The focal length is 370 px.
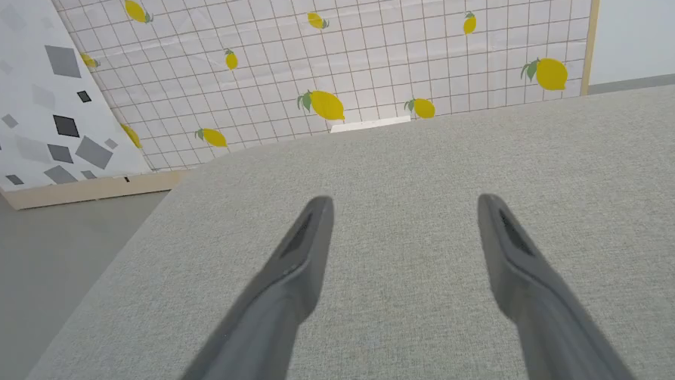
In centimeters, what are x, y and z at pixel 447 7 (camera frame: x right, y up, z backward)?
(24.9, 41.6, -79.9)

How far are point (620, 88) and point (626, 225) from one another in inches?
42.11

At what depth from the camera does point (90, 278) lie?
0.961 metres

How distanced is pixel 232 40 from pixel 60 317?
730 millimetres

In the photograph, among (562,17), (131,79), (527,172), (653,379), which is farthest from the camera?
(131,79)

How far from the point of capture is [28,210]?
1.322m

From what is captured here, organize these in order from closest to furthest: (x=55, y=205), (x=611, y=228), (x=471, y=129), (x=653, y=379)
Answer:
1. (x=653, y=379)
2. (x=611, y=228)
3. (x=471, y=129)
4. (x=55, y=205)

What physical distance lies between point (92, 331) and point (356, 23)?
2.510 feet

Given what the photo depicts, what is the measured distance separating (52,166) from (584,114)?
1385mm

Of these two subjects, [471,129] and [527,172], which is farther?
[471,129]

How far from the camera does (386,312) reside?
0.244 meters

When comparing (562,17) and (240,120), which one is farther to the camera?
(240,120)

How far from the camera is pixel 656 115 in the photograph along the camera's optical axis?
340 mm

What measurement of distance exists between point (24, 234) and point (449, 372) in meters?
1.420

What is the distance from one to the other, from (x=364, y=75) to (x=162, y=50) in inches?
19.37

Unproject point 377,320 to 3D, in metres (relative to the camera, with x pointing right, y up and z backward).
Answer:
(0.026, -0.085, -0.241)

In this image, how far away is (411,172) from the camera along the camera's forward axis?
1.173ft

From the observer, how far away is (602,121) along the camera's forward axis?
354 millimetres

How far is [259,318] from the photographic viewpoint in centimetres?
7.2

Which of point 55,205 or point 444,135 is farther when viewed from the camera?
point 55,205

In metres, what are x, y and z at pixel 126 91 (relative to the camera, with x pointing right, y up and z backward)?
(-0.540, 0.255, -1.018)

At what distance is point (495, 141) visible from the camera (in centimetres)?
37.0

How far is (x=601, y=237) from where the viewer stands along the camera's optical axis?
0.235 m
